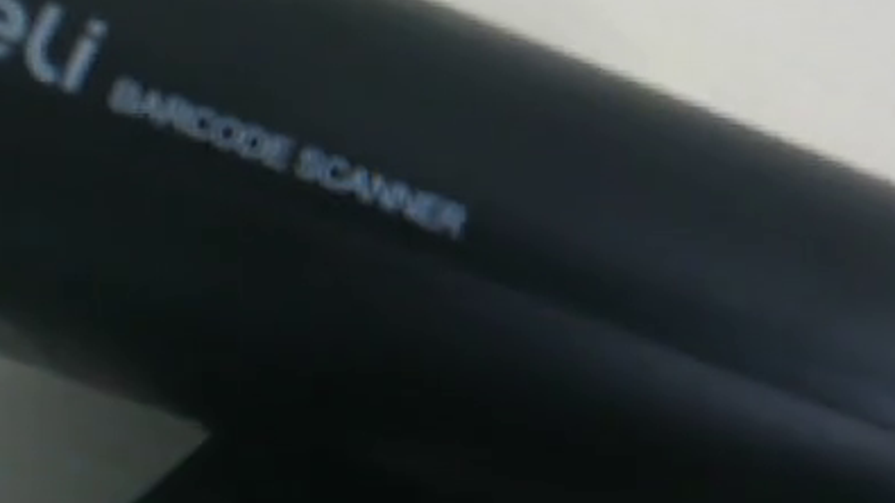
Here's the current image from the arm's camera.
Question: Measure the gap from the fingertips to the scanner near (408, 273).
Answer: The scanner near (408, 273) is located 50 mm from the end effector's fingertips.

